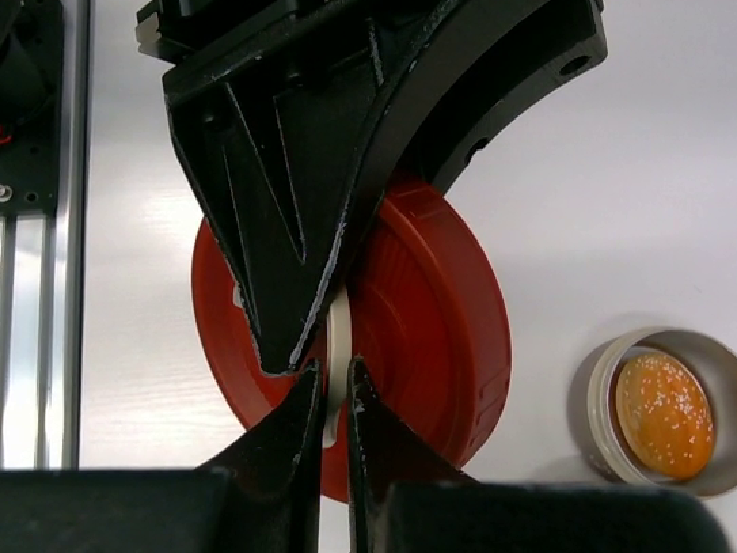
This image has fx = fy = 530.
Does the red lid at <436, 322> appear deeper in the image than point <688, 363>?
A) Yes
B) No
B
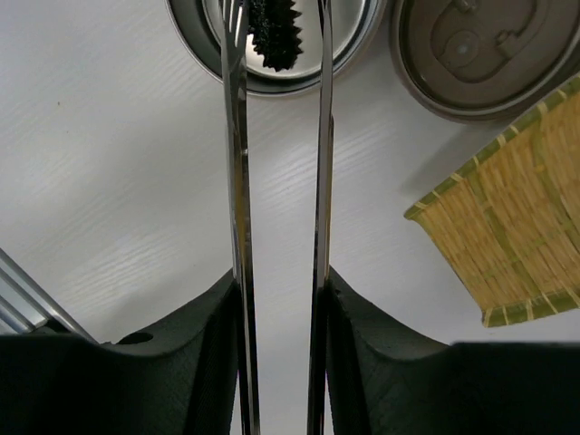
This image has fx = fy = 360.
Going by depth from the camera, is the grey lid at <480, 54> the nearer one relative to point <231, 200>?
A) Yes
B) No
A
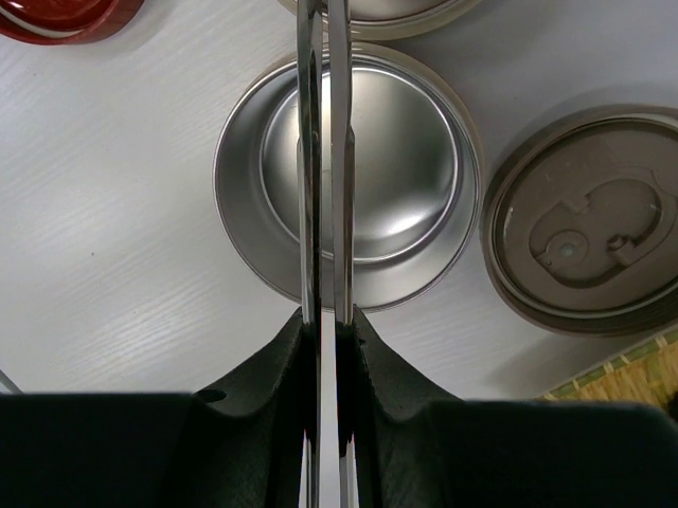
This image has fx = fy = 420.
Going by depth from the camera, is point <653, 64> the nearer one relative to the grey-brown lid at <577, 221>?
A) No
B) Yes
B
